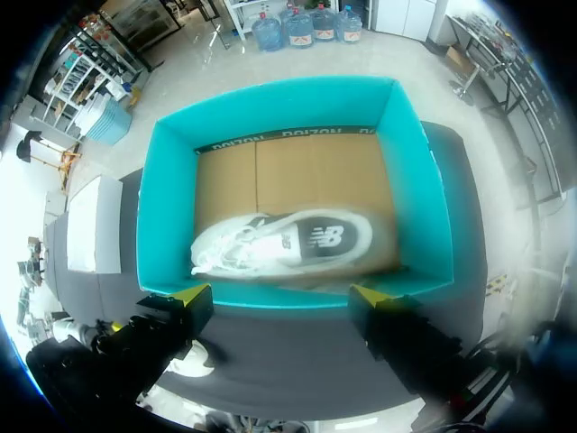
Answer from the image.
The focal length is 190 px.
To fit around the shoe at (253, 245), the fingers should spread 0.080 m.
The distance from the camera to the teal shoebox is 0.261 m.
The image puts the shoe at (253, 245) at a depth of 0.245 m.
